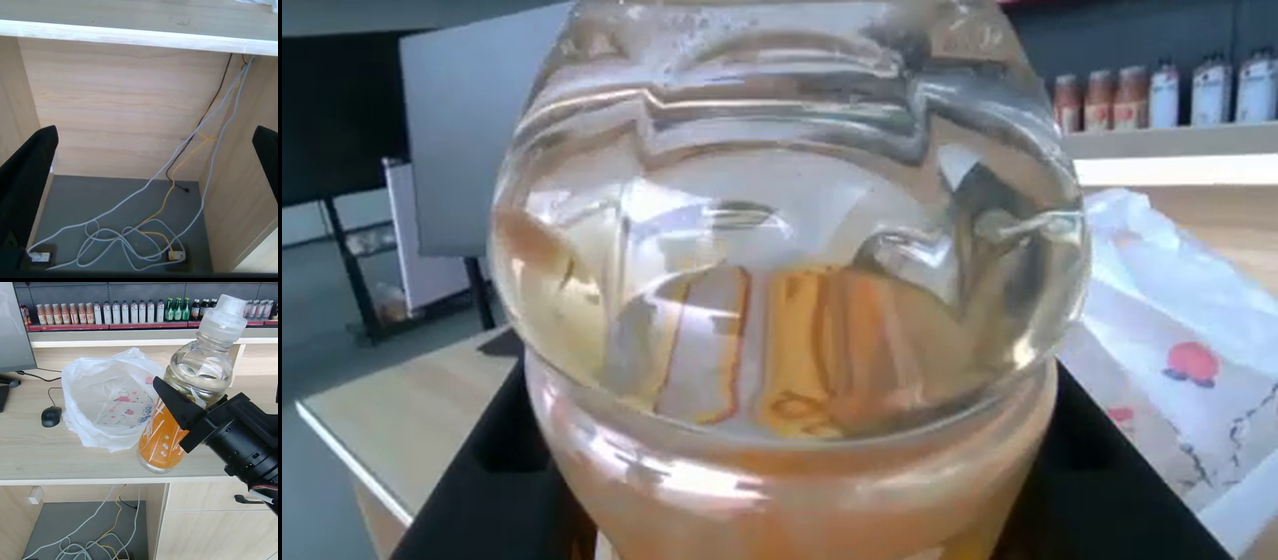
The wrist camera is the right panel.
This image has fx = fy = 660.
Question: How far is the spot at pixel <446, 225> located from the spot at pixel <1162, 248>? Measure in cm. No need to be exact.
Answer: 87

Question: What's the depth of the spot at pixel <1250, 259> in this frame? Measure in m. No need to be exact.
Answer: 0.54

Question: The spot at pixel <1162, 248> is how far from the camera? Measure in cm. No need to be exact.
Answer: 39

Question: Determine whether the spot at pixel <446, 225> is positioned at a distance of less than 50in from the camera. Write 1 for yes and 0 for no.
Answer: 1

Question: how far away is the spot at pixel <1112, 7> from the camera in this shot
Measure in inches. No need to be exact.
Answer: 78

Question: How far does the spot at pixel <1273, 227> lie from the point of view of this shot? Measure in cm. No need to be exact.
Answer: 52

